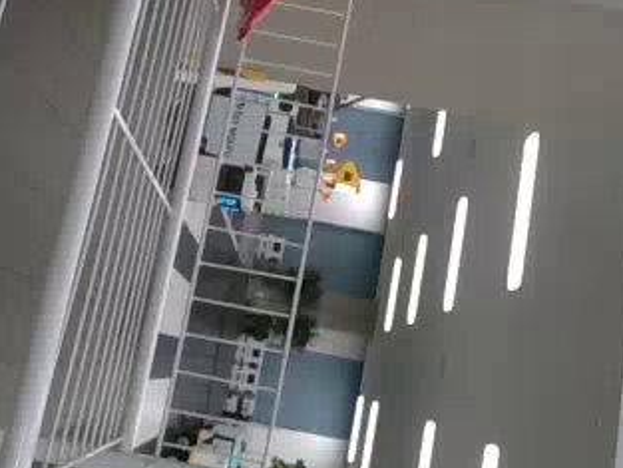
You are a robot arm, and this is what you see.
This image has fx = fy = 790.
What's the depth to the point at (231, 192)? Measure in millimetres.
4586mm.
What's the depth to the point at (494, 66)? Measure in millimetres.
2086mm.
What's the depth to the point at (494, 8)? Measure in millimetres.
1786mm.
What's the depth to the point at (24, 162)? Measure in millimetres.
732mm.
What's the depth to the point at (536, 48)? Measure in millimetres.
1944mm.
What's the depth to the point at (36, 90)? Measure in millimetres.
729mm.
